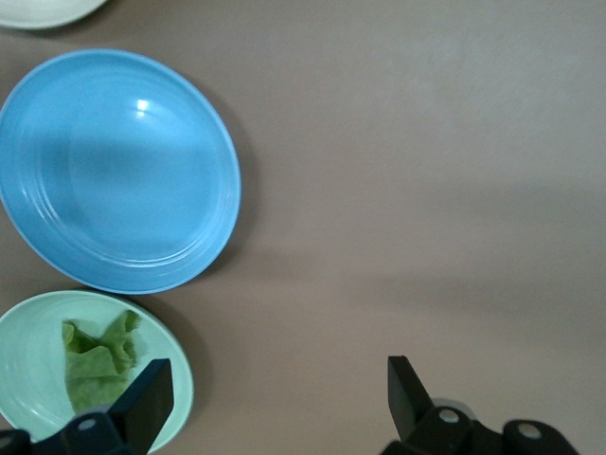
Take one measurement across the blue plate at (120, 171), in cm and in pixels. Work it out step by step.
Real span ≈ 19.8 cm
Edges: (120, 51), (120, 292)
Span in the image = 292 - 51 = 241 px
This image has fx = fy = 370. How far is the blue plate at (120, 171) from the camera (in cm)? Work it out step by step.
Depth = focal length * real span / span in the image = 370 * 19.8 / 241 = 30.4 cm
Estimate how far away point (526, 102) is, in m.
0.30
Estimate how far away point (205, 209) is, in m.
0.32
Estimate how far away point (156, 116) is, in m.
0.30
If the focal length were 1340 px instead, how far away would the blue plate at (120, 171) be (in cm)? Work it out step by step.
Depth = focal length * real span / span in the image = 1340 * 19.8 / 241 = 110.1 cm
